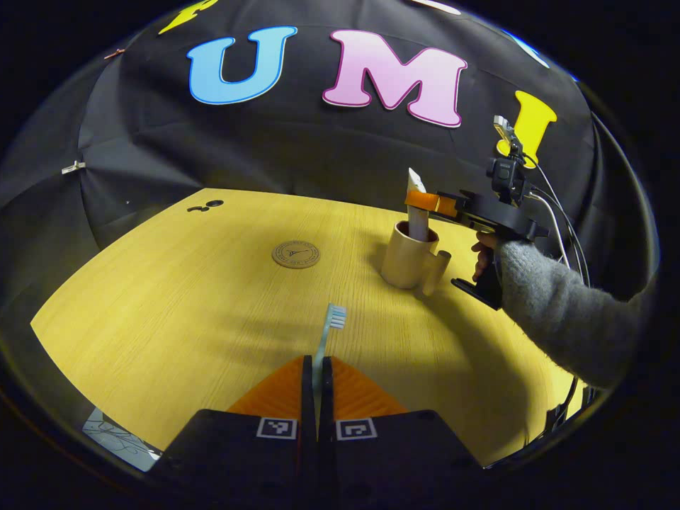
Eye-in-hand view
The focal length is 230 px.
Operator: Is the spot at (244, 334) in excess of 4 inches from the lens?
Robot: Yes.
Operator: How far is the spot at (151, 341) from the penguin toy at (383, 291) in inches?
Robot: No penguin toy in this image.
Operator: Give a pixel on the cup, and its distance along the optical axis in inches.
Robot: (409, 255), 13.9 inches
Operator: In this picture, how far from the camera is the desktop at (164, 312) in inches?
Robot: 9.9
